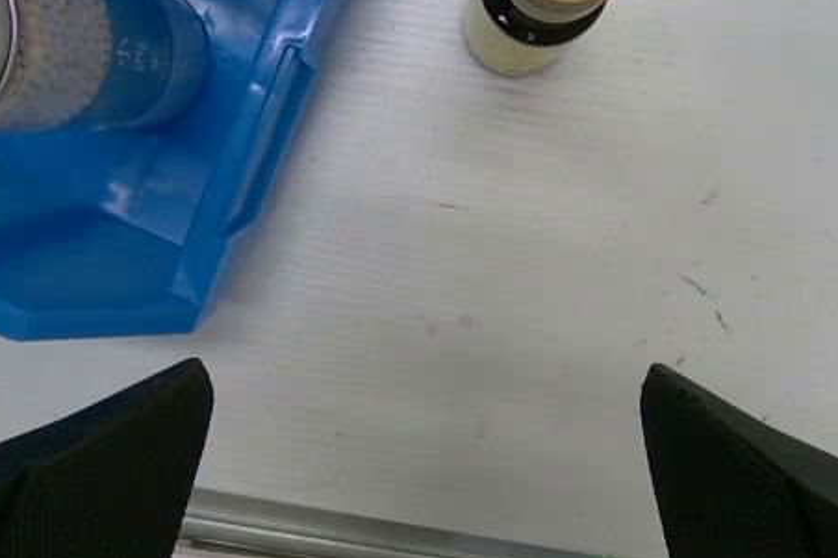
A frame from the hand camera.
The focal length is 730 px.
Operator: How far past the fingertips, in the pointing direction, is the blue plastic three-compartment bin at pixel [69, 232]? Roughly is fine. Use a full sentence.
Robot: Ignoring sideways offset, the blue plastic three-compartment bin at pixel [69, 232] is ahead of the fingertips along the gripper's axis by 11 centimeters.
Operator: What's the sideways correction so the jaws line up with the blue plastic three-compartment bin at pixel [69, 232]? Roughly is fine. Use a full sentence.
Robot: Compared with the fingertips, the blue plastic three-compartment bin at pixel [69, 232] sits off to the side by 14 centimeters to the left.
